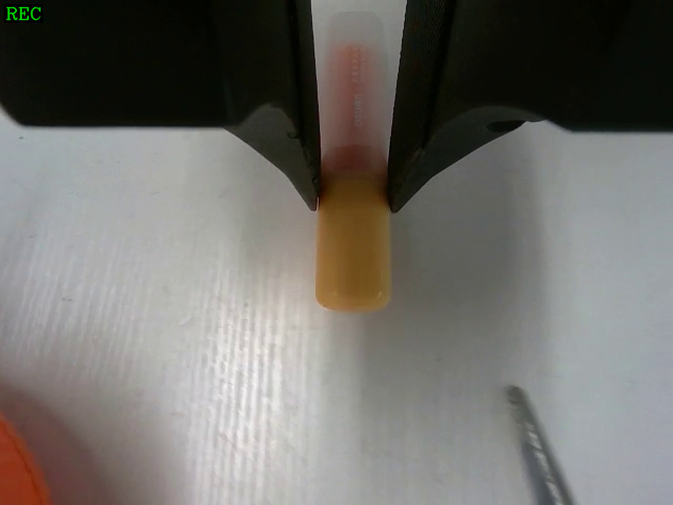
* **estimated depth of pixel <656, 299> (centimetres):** 15
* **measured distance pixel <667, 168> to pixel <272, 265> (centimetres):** 16
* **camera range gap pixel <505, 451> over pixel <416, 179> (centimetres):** 2
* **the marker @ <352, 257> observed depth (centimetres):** 13
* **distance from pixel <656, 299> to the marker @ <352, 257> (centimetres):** 11
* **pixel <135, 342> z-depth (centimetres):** 15
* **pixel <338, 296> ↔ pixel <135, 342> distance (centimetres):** 8
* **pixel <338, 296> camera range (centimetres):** 13
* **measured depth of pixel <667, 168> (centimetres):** 16
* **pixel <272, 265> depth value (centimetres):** 15
